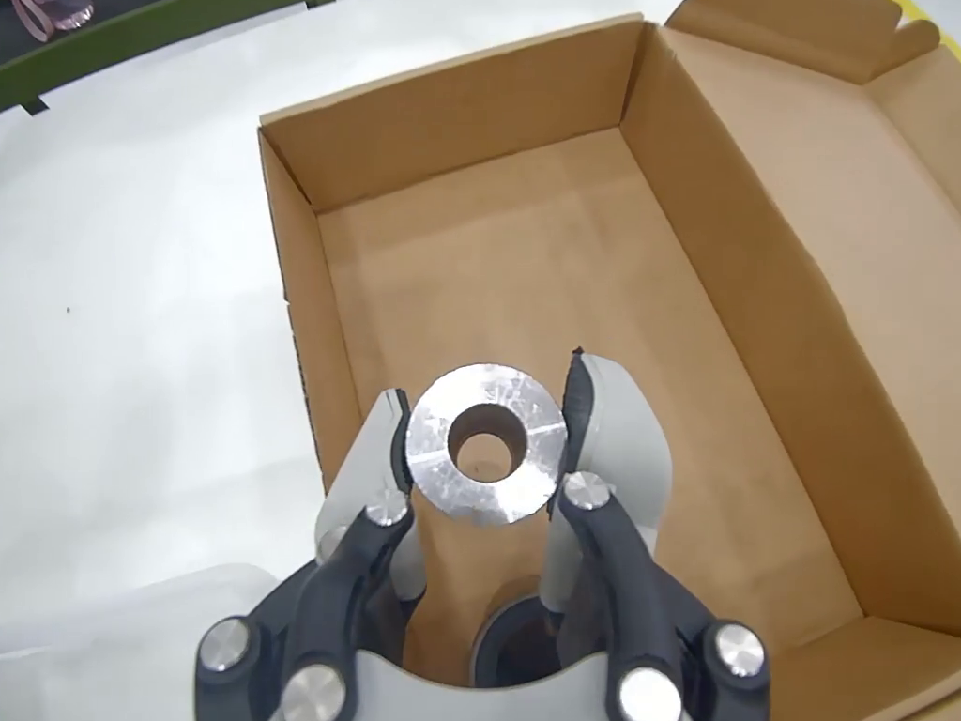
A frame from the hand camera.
If the robot visits the metal disc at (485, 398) first and then the silver cap at (739, 649), which way does it travel between them, right or left?
A. left B. right
Answer: B
Suppose the metal disc is pushed on its left side, camera view. Does it slide toward the silver cap at (739, 649)?
A. yes B. no
Answer: A
With pixel columns counted from the left edge, is the box at (769, 202)'s column minus the centre column negative or positive?
A. negative B. positive
Answer: B
If the metal disc were moved to exactly where the silver cap at (739, 649) is, would it look smaller in the photo?
A. no B. yes
Answer: A
